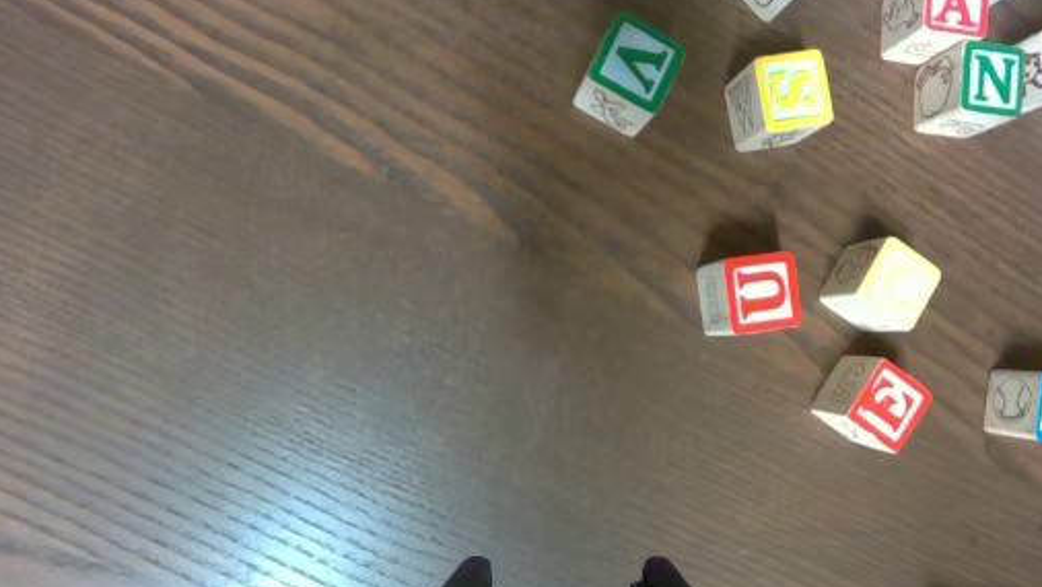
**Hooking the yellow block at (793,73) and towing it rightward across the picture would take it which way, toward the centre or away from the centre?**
away from the centre

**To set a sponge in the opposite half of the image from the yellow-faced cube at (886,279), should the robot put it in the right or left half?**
left

